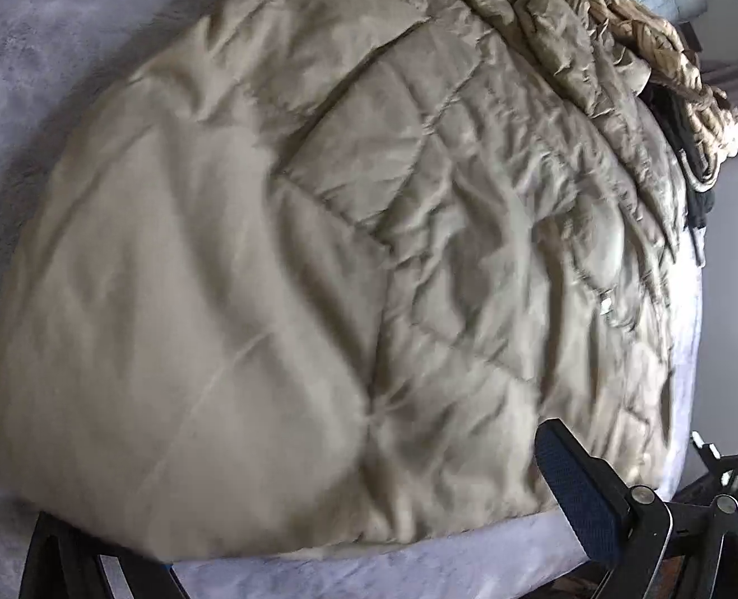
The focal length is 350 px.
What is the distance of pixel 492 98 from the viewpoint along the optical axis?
13.5cm

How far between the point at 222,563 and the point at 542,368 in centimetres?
14.2

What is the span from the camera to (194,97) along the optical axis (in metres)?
0.070

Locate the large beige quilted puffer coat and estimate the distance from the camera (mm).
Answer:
(329, 251), 88 mm

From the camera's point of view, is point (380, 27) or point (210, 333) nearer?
point (210, 333)

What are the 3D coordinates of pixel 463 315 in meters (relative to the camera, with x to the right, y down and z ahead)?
(0.030, 0.005, 0.107)

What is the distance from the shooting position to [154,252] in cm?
6.2

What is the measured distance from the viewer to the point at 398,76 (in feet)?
0.355

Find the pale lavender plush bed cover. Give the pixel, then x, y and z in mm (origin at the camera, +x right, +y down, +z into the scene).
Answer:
[362, 593], at (-4, 106, 92)

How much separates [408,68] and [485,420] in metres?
0.133

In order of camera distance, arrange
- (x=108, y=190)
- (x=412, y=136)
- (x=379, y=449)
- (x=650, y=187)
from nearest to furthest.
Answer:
(x=108, y=190) → (x=379, y=449) → (x=412, y=136) → (x=650, y=187)

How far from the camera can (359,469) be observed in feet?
0.275

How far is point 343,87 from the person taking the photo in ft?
0.323

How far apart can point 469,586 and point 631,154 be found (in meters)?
0.355

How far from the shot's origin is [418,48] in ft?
0.378

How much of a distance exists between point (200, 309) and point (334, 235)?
0.129 feet

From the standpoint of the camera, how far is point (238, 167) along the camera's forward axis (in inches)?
3.08

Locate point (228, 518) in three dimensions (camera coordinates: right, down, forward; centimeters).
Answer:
(-3.3, 4.9, 6.3)

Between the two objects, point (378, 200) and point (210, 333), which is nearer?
point (210, 333)
